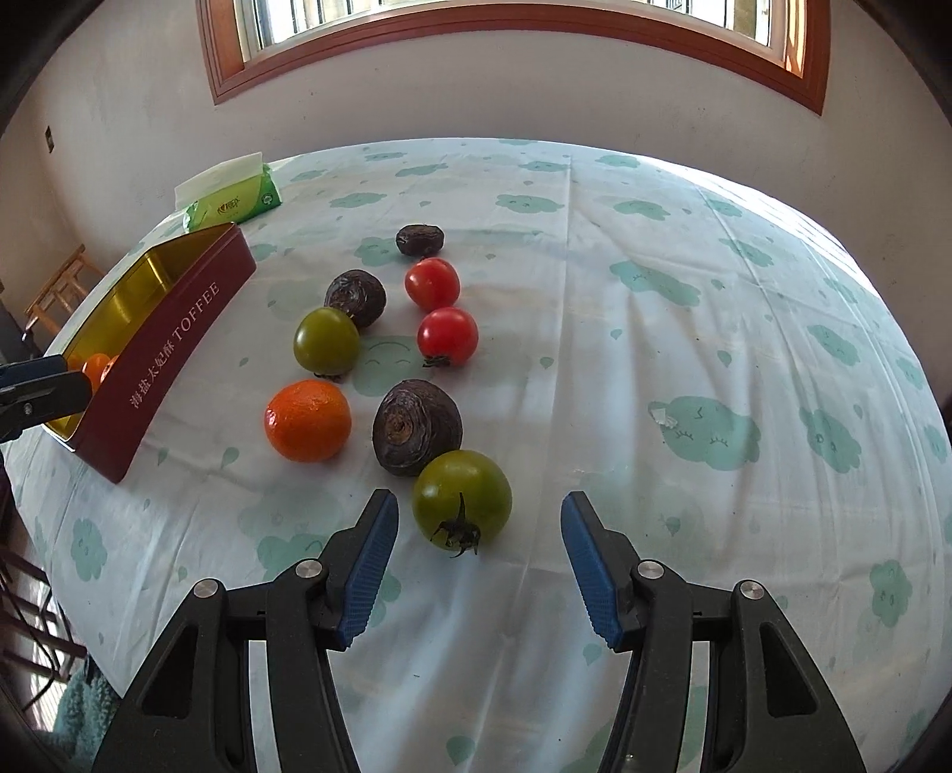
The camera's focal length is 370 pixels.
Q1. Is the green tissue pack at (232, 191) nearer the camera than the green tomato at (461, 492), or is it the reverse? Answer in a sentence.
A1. In the comparison between the green tissue pack at (232, 191) and the green tomato at (461, 492), the closer to the camera is the green tomato.

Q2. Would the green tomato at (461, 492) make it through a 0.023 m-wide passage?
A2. Nope

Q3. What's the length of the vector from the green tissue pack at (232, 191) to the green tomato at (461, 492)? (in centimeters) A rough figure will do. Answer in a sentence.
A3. Taking depth into account, the green tissue pack at (232, 191) and the green tomato at (461, 492) are 47 cm apart.

